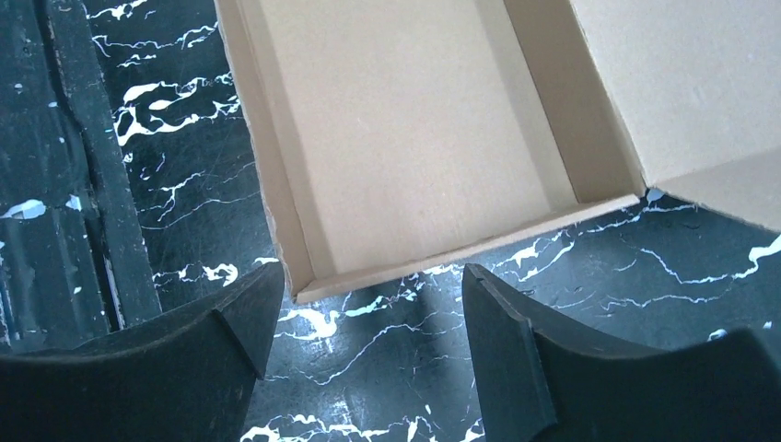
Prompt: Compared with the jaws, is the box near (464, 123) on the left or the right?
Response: Right.

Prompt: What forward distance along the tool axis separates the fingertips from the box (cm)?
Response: About 14.0 cm.

